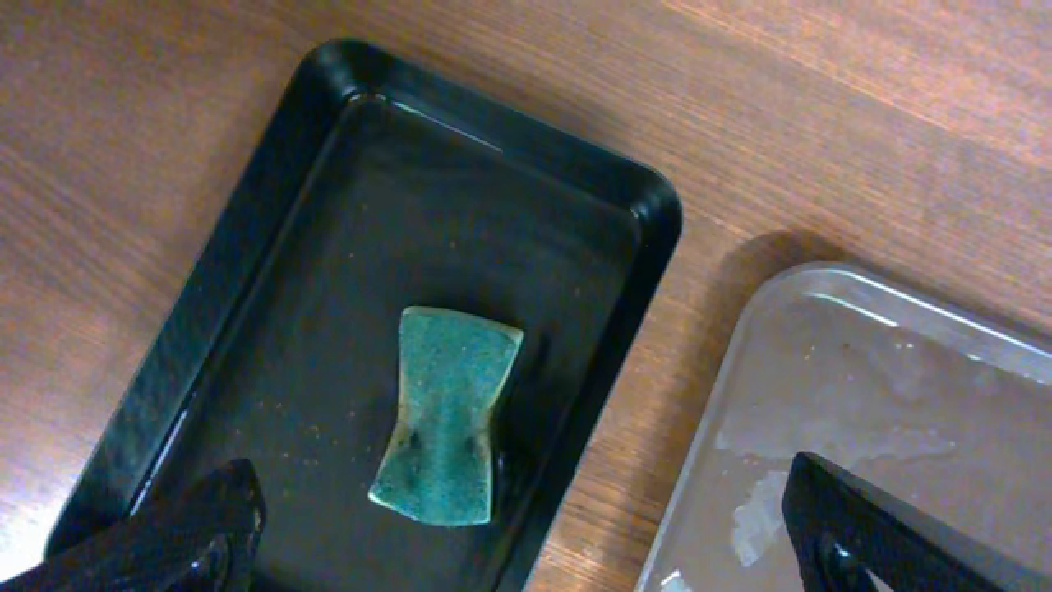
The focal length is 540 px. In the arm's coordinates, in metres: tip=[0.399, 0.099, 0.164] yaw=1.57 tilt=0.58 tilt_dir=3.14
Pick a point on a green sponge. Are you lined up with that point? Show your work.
Green sponge: at (444, 416)
Going straight down, the gripper lands at: (524, 409)
Offset right in the image ≈ -0.036 m
Offset up in the image ≈ -0.001 m
Image right, in the arm's axes = (cos(yaw), sin(yaw)) = (cos(1.57), sin(1.57)) = (0.001, 1.000)
Image up, in the arm's axes = (-sin(yaw), cos(yaw)) = (-1.000, 0.001)
Move = offset right × image right + offset up × image up = -0.036 × (0.001, 1.000) + (-0.001) × (-1.000, 0.001) = (0.001, -0.036) m
Target = tip + move = (0.399, 0.099) + (0.001, -0.036) = (0.400, 0.063) m
Length of the move = √(0.001² + (-0.036)²) = 0.036 m
Lined up (within 0.02 m)? 0.036 ≥ 0.02, so no
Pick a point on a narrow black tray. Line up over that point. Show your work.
Narrow black tray: at (214, 296)
Going straight down, the gripper lands at: (524, 409)
Offset right in the image ≈ -0.147 m
Offset up in the image ≈ 0.053 m
Image right, in the arm's axes = (cos(yaw), sin(yaw)) = (cos(1.57), sin(1.57)) = (0.001, 1.000)
Image up, in the arm's axes = (-sin(yaw), cos(yaw)) = (-1.000, 0.001)
Move = offset right × image right + offset up × image up = -0.147 × (0.001, 1.000) + 0.053 × (-1.000, 0.001) = (-0.053, -0.147) m
Target = tip + move = (0.399, 0.099) + (-0.053, -0.147) = (0.346, -0.048) m
Length of the move = √((-0.053)² + (-0.147)²) = 0.156 m
Lined up before the move (within 0.02 m)? 0.156 ≥ 0.02, so no
